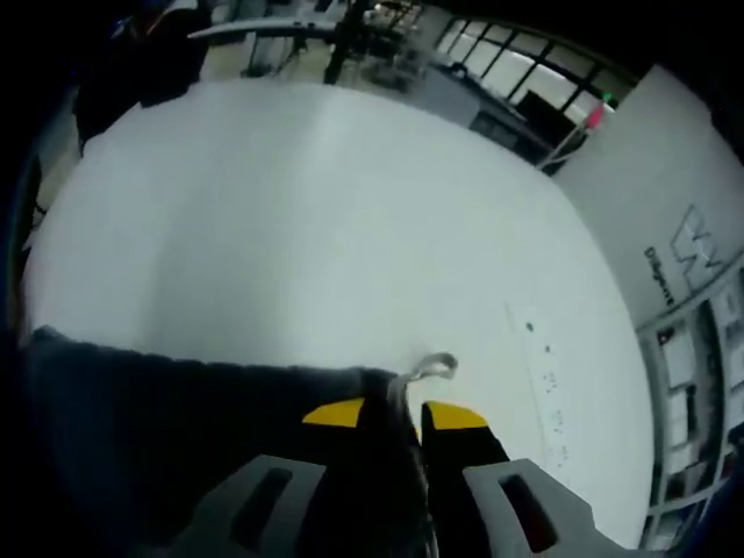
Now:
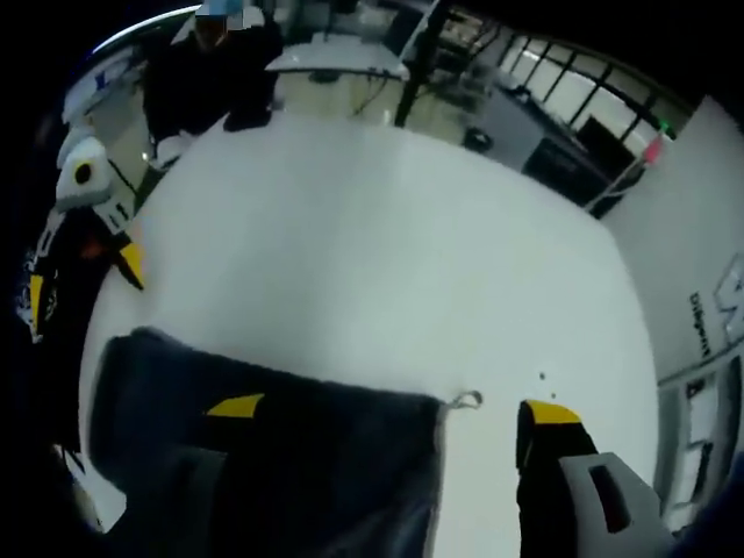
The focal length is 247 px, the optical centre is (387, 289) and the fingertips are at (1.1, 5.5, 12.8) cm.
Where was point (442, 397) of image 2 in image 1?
[394, 367]
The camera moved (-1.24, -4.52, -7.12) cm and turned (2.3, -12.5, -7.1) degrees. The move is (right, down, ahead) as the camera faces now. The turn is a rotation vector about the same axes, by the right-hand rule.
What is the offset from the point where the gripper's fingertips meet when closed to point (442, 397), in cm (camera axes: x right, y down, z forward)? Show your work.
Same point in image 1: (394, 367)
Lens distortion: too large to triangulate
Depth ≈ 21.8 cm
Right of the camera ≈ 5.3 cm
Down from the camera ≈ 10.3 cm
From the fingertips = (right, down, depth) − fingertips = (5.3, 10.3, 21.8) − (1.1, 5.5, 12.8) = (4.2, 4.8, 9.0) cm
Is that point where the fingertips would close? no
